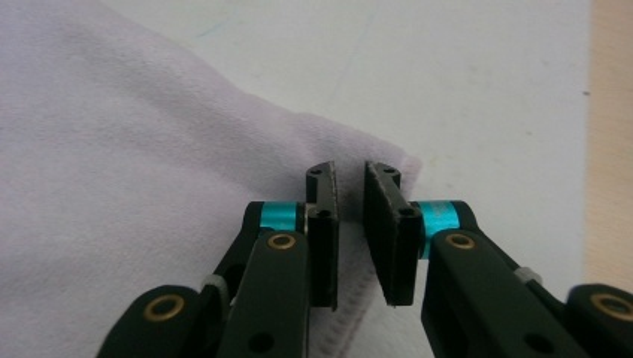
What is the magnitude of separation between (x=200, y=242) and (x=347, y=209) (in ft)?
0.159

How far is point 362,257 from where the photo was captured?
0.102 metres

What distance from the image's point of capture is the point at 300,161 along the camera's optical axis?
0.116 metres

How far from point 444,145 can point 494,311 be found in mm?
112

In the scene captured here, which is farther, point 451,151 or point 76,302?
point 451,151

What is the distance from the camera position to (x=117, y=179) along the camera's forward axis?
0.107 m

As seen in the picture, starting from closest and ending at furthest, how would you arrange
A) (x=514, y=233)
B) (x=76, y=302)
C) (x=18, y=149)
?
1. (x=76, y=302)
2. (x=18, y=149)
3. (x=514, y=233)

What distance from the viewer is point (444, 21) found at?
0.189m

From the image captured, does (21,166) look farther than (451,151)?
No

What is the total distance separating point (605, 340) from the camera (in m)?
0.047

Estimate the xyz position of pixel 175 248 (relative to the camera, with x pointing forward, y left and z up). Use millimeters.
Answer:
(97, 42, -21)

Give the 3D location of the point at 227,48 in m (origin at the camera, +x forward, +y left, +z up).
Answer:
(0.165, 0.045, 0.066)

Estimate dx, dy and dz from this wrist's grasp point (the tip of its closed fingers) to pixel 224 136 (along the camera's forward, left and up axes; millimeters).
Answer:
(5, 42, 22)

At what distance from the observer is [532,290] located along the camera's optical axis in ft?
0.197

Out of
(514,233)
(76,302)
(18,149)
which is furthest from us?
(514,233)

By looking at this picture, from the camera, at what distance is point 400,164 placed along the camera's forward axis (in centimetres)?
12.1

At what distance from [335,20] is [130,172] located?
0.135 meters

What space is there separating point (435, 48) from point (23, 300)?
0.203m

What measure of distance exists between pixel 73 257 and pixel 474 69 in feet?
0.636

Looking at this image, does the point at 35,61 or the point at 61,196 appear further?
the point at 35,61

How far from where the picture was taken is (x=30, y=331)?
91mm

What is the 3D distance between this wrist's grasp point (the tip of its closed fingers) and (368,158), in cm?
1.7

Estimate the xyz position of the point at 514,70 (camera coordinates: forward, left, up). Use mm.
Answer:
(177, -109, 59)

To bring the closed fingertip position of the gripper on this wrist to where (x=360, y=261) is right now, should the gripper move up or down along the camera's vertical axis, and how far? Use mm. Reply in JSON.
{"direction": "down", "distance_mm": 19}

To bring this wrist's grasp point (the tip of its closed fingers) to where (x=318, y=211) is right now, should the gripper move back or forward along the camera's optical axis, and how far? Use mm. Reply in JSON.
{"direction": "back", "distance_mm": 35}

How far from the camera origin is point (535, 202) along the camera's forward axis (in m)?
0.143

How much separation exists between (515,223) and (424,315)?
0.292 feet
